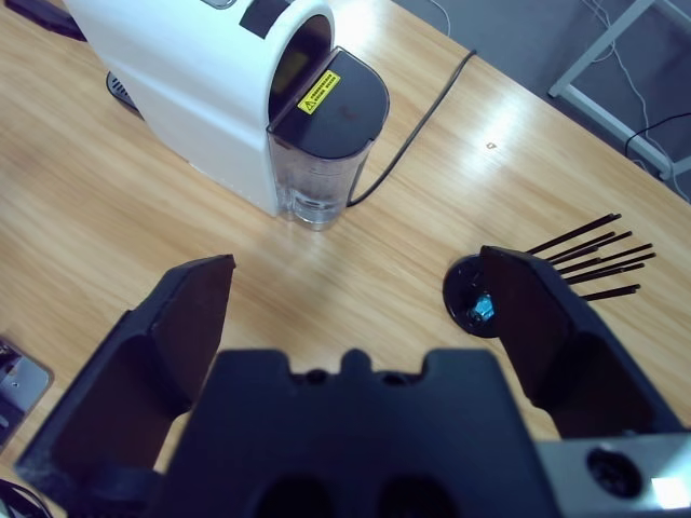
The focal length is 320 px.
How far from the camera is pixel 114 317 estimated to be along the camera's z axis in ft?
1.131

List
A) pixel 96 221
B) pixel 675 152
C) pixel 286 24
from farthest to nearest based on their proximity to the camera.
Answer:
pixel 675 152
pixel 96 221
pixel 286 24

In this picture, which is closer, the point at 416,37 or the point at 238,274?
the point at 238,274

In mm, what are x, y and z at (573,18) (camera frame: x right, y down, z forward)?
(1247, -1453, 1766)

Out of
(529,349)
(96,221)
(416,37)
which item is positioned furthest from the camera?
(416,37)

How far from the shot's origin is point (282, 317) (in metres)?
0.377

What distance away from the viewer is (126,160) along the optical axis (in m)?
0.386

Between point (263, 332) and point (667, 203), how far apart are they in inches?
26.31

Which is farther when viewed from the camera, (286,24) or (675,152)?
(675,152)

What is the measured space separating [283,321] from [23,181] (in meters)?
0.342

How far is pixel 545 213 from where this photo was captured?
47.5 cm

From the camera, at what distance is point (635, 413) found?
0.063 m

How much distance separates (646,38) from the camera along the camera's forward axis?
187.1cm

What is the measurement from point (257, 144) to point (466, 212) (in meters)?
0.307

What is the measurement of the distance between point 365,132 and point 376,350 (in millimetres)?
243

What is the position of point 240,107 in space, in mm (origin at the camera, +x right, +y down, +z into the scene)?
(-84, -122, 234)

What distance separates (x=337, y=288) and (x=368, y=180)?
0.513 feet

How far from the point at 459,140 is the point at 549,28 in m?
1.900

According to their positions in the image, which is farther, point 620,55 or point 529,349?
point 620,55

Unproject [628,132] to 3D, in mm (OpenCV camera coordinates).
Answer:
(1343, -696, 1538)

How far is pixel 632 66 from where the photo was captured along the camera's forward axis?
1.774m

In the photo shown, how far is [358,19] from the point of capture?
498mm

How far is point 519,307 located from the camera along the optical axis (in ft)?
0.327
